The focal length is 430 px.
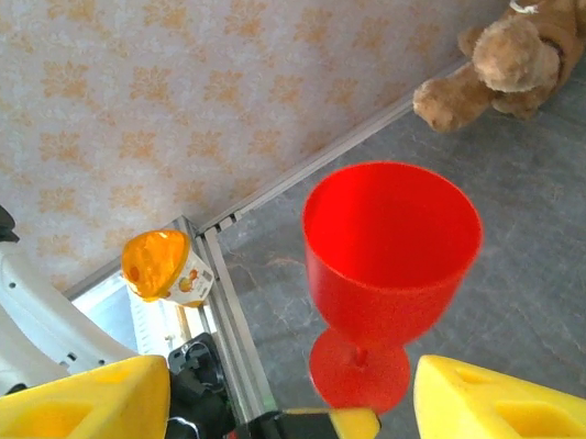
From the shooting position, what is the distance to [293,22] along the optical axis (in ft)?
1.782

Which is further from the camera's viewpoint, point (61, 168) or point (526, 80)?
point (61, 168)

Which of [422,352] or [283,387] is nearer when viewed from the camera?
[422,352]

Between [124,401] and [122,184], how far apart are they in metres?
0.599

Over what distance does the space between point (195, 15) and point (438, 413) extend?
0.511 m

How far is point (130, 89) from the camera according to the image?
20.58 inches

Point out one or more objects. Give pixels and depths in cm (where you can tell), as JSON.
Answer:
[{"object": "table", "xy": [551, 228], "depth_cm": 46.9}, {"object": "red wine glass", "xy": [388, 245]}]

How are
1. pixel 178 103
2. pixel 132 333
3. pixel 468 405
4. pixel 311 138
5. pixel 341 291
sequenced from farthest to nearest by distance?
pixel 311 138
pixel 132 333
pixel 178 103
pixel 341 291
pixel 468 405

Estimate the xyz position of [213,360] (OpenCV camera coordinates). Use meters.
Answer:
(-0.101, 0.179, 0.547)

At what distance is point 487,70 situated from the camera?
42.7 centimetres

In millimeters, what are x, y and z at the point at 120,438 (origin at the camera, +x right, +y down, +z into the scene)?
(-28, 35, 69)

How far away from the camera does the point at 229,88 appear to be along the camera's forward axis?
1.890ft

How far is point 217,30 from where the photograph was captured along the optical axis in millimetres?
512

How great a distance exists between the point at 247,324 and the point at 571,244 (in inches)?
15.30

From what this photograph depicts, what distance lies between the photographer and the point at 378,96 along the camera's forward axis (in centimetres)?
69.0

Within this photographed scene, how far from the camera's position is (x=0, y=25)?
0.424 metres

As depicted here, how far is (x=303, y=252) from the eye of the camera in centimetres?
58.3

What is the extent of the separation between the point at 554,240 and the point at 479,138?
0.165 m
